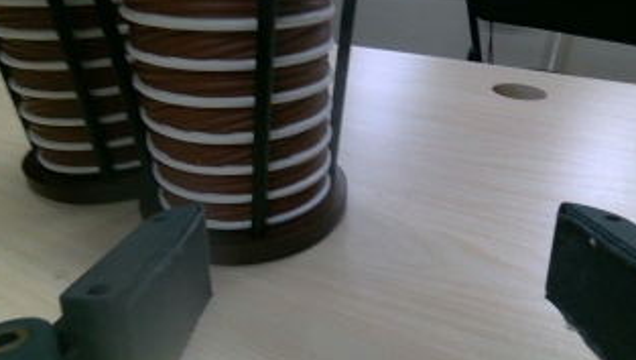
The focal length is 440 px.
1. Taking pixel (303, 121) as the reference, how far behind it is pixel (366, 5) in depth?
147.6 cm
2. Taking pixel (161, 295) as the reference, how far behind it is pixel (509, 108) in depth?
29.6 cm
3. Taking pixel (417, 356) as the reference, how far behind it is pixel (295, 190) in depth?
4.6 cm
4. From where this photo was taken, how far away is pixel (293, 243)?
20.4 cm
